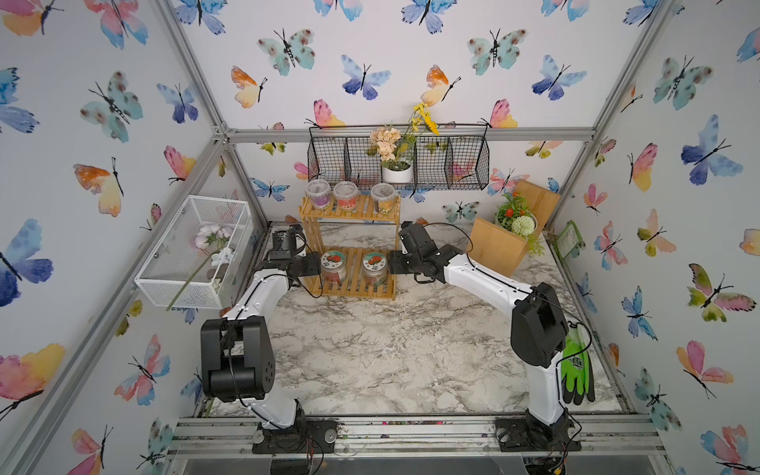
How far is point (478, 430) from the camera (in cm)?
76.8
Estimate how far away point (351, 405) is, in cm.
80.8
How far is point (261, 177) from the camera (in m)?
1.104
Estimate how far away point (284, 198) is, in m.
1.180
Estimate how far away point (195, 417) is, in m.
0.830
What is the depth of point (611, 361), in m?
0.921
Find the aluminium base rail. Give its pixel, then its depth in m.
(614, 436), 0.764 m
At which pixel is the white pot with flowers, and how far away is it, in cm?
(394, 146), 83.7 cm
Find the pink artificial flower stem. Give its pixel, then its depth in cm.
(209, 238), 75.4 cm
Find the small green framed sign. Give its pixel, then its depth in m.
(570, 237), 1.121 m
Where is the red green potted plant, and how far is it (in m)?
(514, 216), 0.938 m
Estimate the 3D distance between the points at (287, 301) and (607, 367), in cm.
102.6
